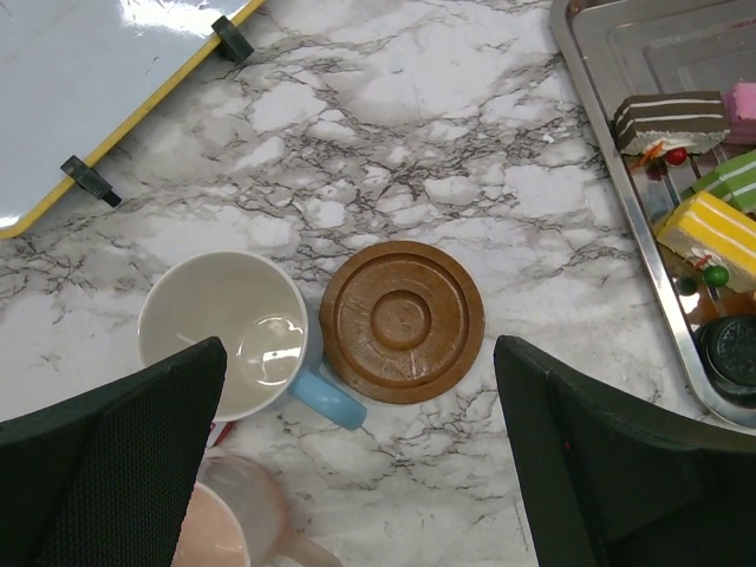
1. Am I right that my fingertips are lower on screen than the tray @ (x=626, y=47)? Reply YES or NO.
YES.
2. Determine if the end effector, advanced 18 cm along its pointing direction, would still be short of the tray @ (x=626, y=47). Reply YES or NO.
YES.
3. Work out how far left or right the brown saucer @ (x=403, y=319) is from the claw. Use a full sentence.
Seen from the wrist camera, the brown saucer @ (x=403, y=319) is offset from the fingertips by 2.2 cm to the right.
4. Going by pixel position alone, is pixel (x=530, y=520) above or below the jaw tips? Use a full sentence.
In the photo, pixel (x=530, y=520) is below the jaw tips.
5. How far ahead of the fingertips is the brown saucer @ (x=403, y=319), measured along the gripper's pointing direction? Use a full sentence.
The brown saucer @ (x=403, y=319) lies ahead of the gripper tips, along the gripper axis, by 10.3 cm.
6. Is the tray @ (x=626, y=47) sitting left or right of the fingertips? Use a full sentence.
Compared with the jaws, the tray @ (x=626, y=47) is off to the right.
